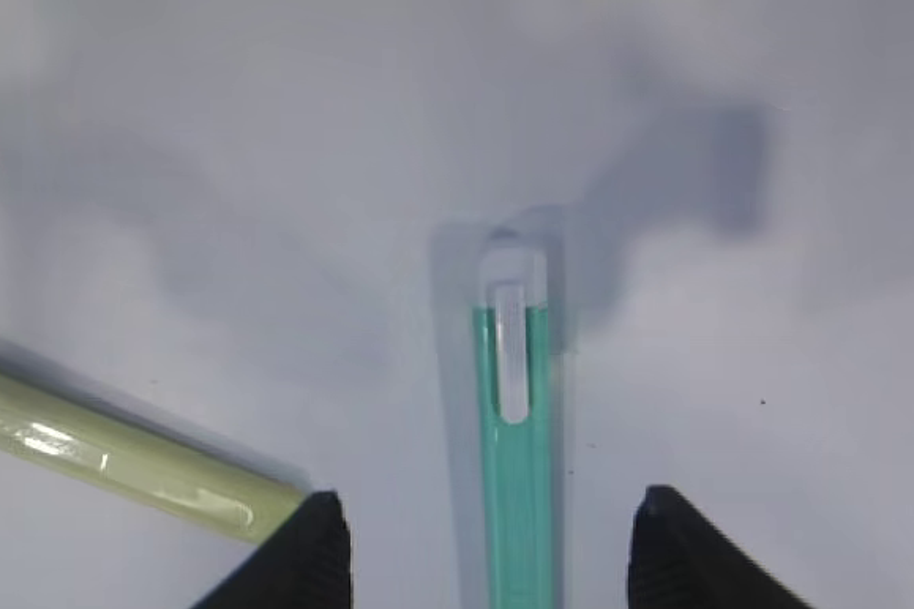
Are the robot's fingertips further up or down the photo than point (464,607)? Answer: In the photo, the robot's fingertips appear further up.
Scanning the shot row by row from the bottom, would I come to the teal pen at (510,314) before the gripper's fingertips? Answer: No.
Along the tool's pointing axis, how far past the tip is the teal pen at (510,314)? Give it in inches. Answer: The axial distance from the jaws to the teal pen at (510,314) is 1.7 inches.
